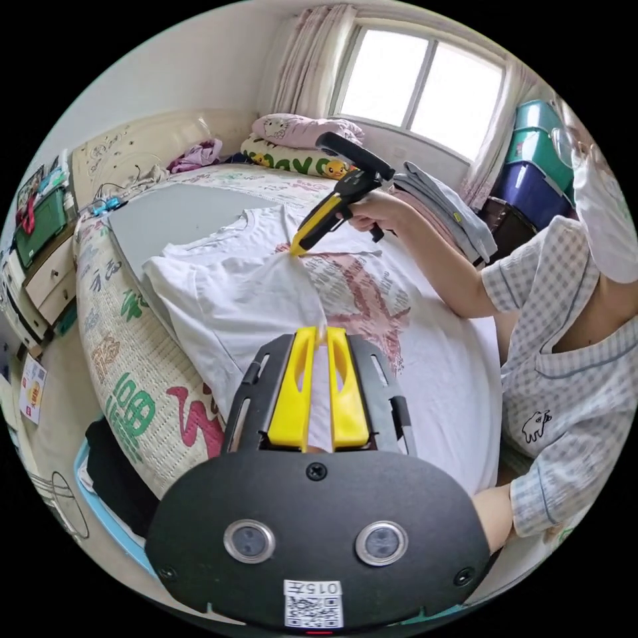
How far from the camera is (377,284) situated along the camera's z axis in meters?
0.33

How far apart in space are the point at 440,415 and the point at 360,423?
0.21 metres

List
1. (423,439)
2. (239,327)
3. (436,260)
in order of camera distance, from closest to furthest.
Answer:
(423,439)
(239,327)
(436,260)

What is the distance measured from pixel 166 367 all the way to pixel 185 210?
1.874 ft

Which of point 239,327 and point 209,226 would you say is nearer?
point 239,327

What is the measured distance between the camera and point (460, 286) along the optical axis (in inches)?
11.35

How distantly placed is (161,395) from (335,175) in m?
1.49

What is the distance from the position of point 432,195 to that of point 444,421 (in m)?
0.66

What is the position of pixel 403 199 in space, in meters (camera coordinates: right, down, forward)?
(0.280, -0.430, 0.518)

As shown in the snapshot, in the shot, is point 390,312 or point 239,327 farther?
point 390,312

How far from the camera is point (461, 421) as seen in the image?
19.4cm

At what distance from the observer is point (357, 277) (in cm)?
33.3

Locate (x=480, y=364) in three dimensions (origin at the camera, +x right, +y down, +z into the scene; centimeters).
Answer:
(29.2, 7.4, 26.6)

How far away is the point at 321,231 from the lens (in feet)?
0.84

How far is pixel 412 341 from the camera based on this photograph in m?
0.26

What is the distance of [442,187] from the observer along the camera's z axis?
1.566 ft

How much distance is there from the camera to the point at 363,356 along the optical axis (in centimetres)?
9.6

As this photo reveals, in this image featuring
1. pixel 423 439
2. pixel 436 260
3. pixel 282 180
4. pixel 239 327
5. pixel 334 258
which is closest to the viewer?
pixel 423 439

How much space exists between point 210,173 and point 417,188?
132.0cm

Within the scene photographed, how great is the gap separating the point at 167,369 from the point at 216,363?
81mm

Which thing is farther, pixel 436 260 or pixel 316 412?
pixel 436 260

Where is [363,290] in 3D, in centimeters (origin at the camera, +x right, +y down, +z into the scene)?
(7.1, -5.9, 31.3)

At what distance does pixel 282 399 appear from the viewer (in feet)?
0.24
